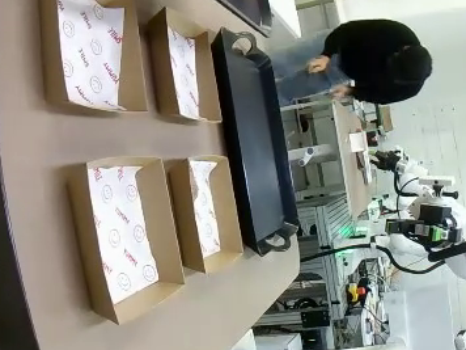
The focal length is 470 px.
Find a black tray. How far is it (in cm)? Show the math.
Location: (254, 134)
Edge pixels: (237, 34), (274, 249)
Span in the image = √((274 − 237)² + (249 − 34)²) = 218 px
True span ≈ 41.0 cm
Distance = focal length × true span ÷ span in the image = 470 × 41.0 ÷ 218 = 88.4 cm
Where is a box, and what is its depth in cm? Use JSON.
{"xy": [152, 188], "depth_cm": 50.6}
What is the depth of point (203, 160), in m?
0.626
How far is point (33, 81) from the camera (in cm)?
35.7
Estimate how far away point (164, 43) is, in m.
0.547
